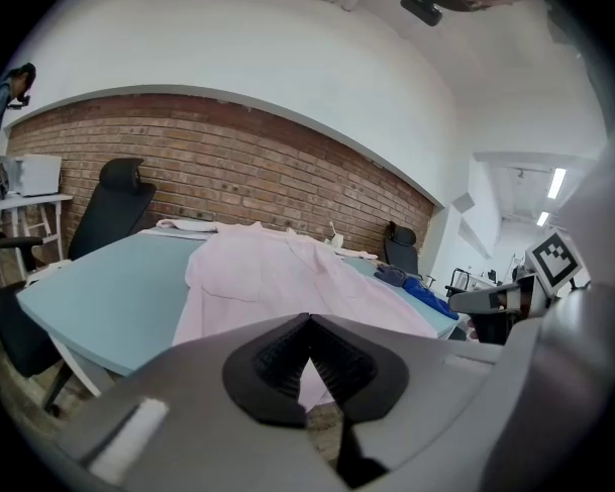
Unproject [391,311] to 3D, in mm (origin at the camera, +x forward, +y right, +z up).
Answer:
(315, 195, -154)

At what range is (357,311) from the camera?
11.91 inches

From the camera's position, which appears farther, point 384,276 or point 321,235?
point 321,235

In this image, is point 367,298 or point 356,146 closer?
point 367,298

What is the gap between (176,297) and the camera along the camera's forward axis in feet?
0.627

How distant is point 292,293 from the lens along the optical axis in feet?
1.016

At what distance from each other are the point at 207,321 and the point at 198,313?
1.9 centimetres

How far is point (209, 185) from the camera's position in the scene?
0.698 metres

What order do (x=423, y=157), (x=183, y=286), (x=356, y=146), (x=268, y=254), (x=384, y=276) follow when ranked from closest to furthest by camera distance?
(x=183, y=286) → (x=268, y=254) → (x=384, y=276) → (x=356, y=146) → (x=423, y=157)

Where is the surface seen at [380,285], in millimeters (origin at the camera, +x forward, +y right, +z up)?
(440, 224, -123)

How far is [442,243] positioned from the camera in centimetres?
130.4

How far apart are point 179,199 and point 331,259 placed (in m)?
0.840

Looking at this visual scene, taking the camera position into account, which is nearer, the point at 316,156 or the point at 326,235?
the point at 316,156

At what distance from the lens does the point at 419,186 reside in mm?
1063

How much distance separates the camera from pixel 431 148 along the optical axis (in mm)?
981

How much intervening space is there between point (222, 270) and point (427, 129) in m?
1.739

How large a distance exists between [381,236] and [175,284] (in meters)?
1.313

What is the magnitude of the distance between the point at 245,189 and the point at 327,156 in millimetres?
543

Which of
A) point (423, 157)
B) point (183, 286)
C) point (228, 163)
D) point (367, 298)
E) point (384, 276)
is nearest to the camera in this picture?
point (183, 286)

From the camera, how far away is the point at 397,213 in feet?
3.966

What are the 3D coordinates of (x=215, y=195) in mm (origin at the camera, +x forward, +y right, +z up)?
(725, -495, 270)

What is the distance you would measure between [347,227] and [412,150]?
32.01 inches

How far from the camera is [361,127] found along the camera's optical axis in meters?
0.749
